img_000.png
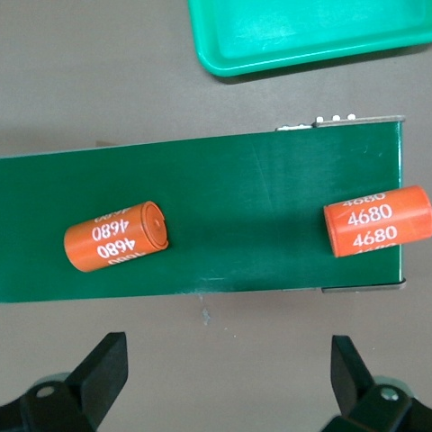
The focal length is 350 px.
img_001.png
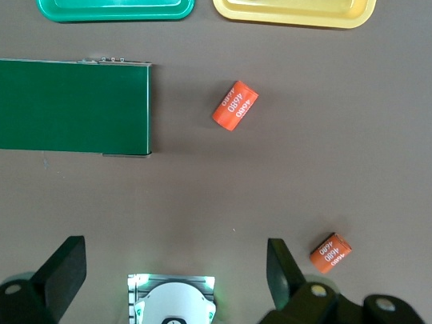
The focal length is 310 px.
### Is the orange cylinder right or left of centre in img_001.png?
right

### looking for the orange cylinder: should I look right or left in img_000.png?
left

